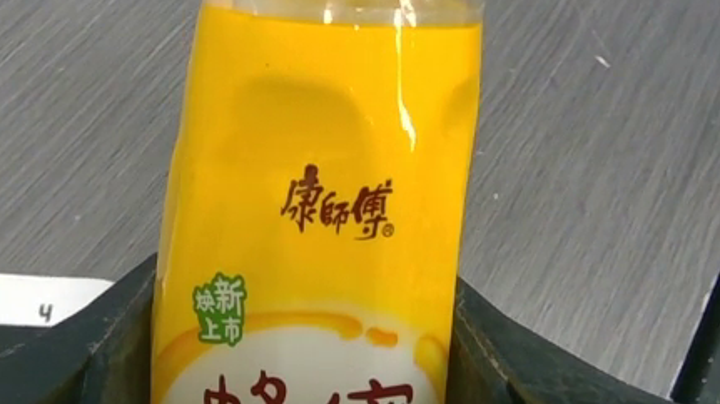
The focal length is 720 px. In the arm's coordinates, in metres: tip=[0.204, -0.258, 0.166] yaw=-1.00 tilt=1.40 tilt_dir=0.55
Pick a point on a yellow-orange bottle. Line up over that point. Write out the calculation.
Yellow-orange bottle: pixel (324, 251)
Going straight down, the gripper lands at: (290, 274)
Error right in the picture ≈ -0.002 m
Error up in the picture ≈ -0.021 m (as if seen from straight overhead; perspective puts the point's pixel above the landing spot)
Picture right, in the arm's axes = (cos(yaw), sin(yaw)) = (cos(-1.00), sin(-1.00)) = (0.540, -0.841)
Picture up, in the arm's axes = (-sin(yaw), cos(yaw)) = (0.841, 0.540)
Move = error right · picture right + error up · picture up = -0.002 · (0.540, -0.841) + (-0.021) · (0.841, 0.540) = (-0.019, -0.010) m
New position = tip + move = (0.204, -0.258) + (-0.019, -0.010) = (0.185, -0.268) m
Length of the move = √((-0.019)² + (-0.010)²) = 0.021 m
Lined up before moving (within 0.02 m)? 0.021 ≥ 0.02, so no
